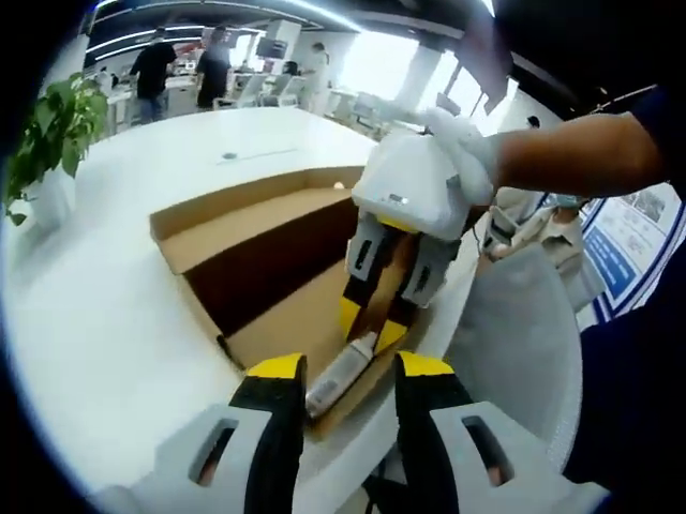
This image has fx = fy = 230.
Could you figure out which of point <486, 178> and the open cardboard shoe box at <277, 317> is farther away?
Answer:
The open cardboard shoe box at <277, 317> is deeper.
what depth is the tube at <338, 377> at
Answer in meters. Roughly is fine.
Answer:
Depth: 0.18 meters.
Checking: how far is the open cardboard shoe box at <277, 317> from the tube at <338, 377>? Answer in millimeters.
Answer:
approx 98 millimeters
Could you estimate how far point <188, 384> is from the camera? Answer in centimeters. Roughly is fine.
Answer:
Around 15 centimeters.
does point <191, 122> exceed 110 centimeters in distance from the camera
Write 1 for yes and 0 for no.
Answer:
0
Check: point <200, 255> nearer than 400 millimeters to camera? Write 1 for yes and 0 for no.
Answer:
1
